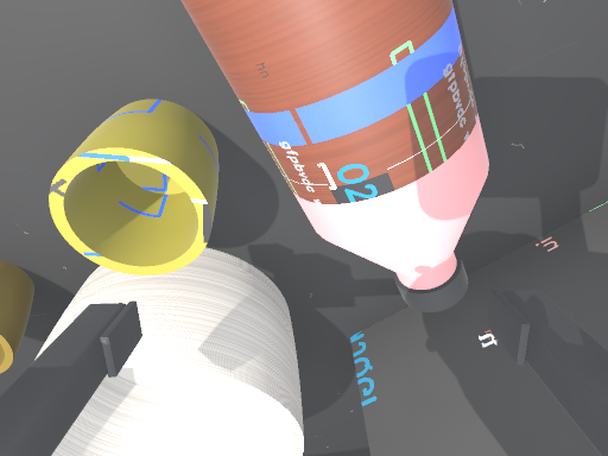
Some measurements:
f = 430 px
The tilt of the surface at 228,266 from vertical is 6°.
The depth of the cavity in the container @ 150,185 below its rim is 4.6 centimetres.
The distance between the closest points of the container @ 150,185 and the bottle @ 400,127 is 2.4 centimetres.
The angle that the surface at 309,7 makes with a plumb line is 84°.
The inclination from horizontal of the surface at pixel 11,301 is 79°.
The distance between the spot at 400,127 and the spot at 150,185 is 12.5 centimetres.
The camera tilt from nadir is 37°.
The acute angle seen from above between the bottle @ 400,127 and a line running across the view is 65°.
